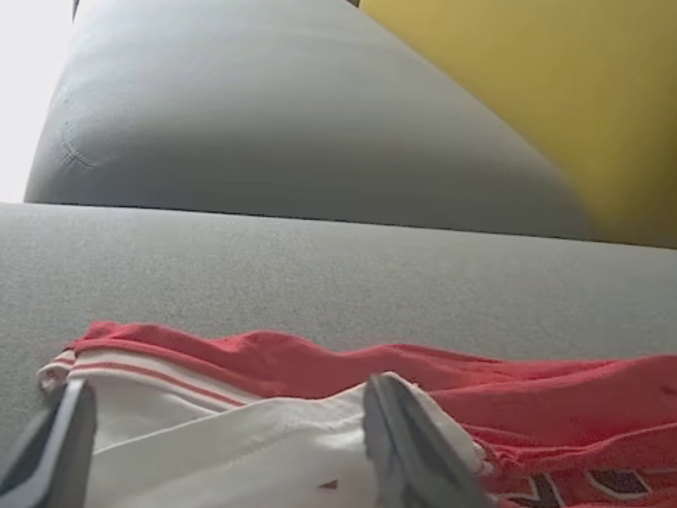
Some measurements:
Which has the larger depth value, pixel column 231, row 384 or pixel column 465, row 155? Pixel column 465, row 155.
In this picture, how far from the camera is pixel column 544, row 226? No need to be exact. Roughly 741 mm.
Depth estimate for pixel column 609, row 121, please. No need to be exact. Roughly 788 mm.
What's the range from the camera to pixel column 494, row 382? No need to be exact. Roughly 316 mm.
If I'm looking through this camera, how far away is pixel column 288, row 316? No need to be exact. Roughly 350 mm.
